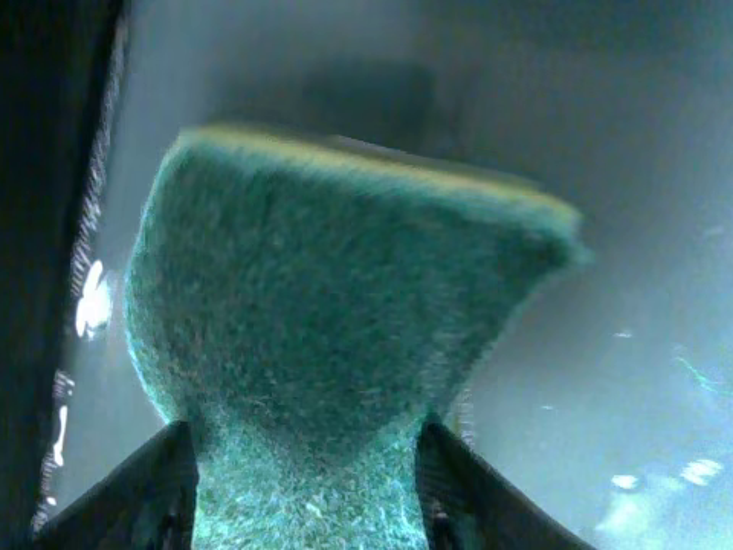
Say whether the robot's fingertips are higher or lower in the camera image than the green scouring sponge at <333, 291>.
lower
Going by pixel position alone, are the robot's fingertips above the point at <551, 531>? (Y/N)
Y
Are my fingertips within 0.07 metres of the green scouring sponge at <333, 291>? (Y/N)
Y
